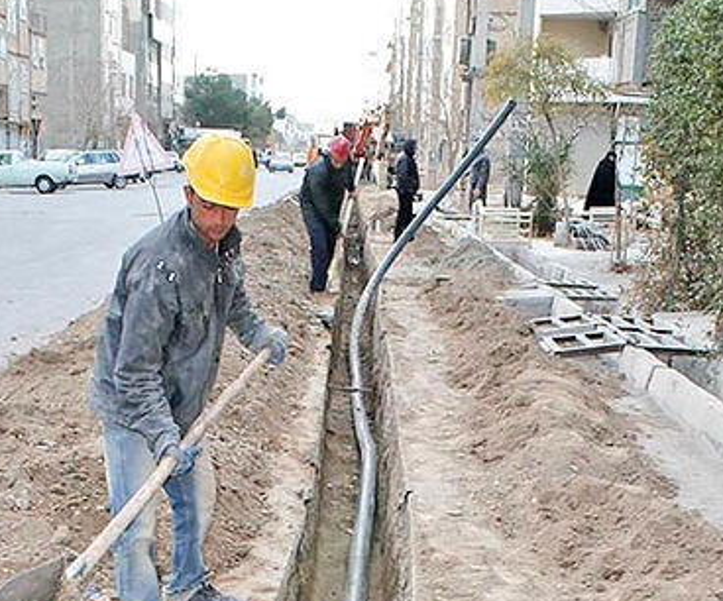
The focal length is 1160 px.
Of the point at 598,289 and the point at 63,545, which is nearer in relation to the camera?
the point at 63,545

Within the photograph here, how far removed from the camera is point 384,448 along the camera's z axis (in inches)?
343

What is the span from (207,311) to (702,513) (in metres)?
3.20

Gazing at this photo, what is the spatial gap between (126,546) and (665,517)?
2.73m

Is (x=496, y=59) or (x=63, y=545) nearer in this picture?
(x=63, y=545)

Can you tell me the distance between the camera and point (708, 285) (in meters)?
10.4

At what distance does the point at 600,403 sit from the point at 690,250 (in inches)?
152

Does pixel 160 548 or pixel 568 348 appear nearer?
pixel 160 548

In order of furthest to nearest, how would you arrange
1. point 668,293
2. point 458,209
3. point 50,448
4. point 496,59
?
point 458,209, point 496,59, point 668,293, point 50,448

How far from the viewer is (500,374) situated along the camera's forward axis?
357 inches

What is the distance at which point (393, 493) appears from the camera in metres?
7.25

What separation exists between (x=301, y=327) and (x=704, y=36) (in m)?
4.67

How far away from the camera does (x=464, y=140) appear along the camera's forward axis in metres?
29.4

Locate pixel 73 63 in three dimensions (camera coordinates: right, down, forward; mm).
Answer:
(-18164, -14900, 73597)

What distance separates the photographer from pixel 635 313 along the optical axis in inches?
458

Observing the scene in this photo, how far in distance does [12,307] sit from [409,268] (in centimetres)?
661

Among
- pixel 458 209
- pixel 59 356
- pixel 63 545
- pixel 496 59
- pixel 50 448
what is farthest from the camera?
pixel 458 209

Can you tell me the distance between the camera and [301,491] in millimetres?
6371

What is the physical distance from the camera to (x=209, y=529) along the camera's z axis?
16.3 feet

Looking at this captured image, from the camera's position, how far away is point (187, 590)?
14.9 feet

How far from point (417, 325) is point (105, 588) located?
782 cm

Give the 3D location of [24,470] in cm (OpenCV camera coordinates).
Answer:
(-155, 78, 527)

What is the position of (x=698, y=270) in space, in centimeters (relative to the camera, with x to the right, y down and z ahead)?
(328, -29, 1137)
